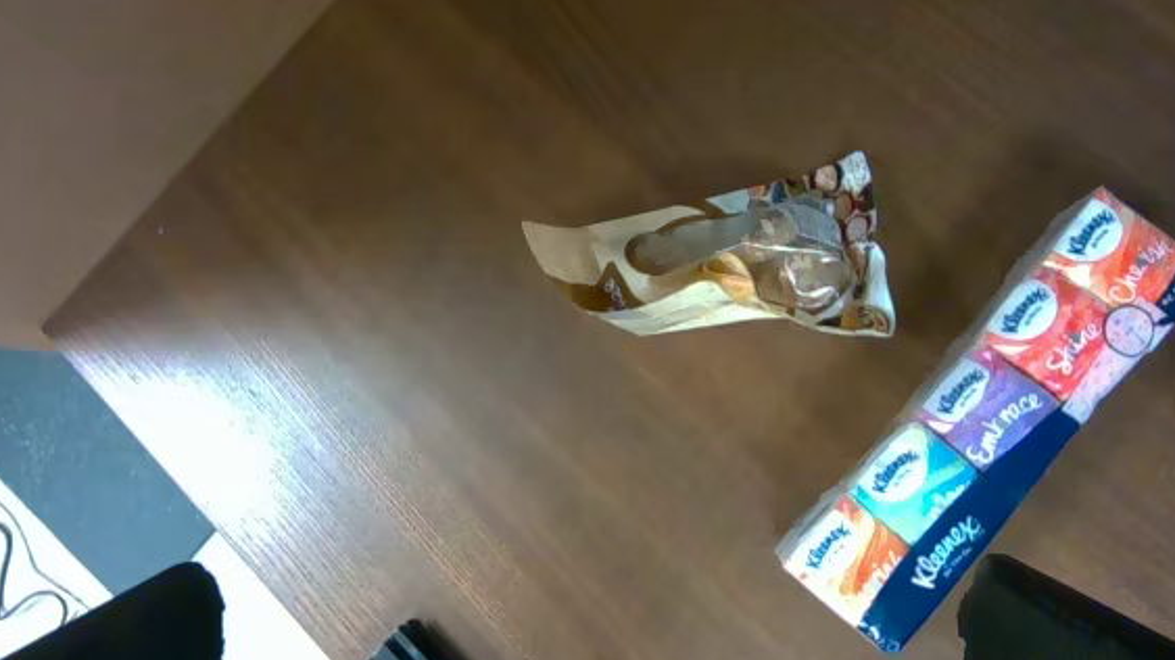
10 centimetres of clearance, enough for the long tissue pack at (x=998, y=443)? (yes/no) yes
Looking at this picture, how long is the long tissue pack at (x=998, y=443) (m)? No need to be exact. approximately 0.26 metres
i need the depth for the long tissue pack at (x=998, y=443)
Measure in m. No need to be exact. approximately 0.35 metres
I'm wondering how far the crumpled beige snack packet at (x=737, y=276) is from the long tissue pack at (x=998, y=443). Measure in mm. approximately 162 millimetres
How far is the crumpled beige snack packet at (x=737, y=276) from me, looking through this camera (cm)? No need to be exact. approximately 38 centimetres
